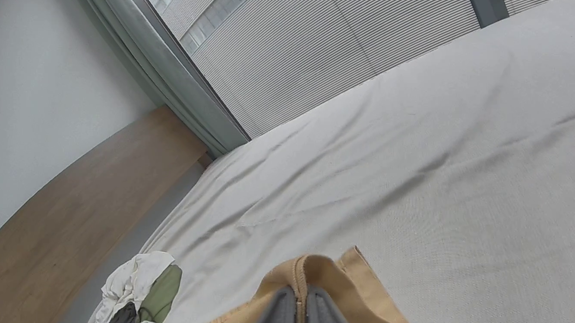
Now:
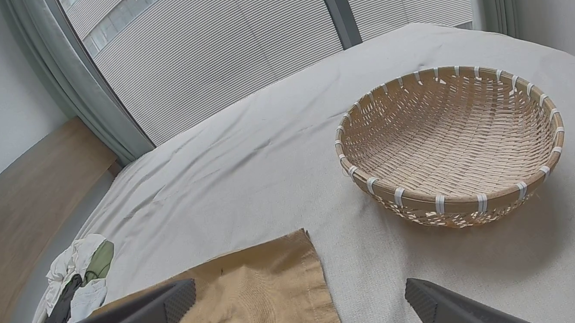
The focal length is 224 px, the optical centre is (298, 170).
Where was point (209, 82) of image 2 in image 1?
[314, 66]
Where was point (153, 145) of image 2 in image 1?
[247, 138]
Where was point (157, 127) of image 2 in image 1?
[255, 118]
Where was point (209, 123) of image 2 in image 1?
[315, 116]
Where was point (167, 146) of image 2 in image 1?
[262, 141]
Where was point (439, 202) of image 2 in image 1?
out of view
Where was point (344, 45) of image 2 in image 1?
[484, 22]
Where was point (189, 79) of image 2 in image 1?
[290, 63]
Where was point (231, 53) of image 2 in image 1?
[341, 30]
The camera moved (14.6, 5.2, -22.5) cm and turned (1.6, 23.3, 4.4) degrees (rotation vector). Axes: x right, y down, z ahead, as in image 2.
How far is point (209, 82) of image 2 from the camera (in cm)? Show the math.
In image 1: (314, 66)
Lens distortion: too large to triangulate
Depth: about 119.1 cm
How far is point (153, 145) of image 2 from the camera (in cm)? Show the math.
In image 1: (247, 138)
Lens distortion: too large to triangulate
Depth: about 129.5 cm
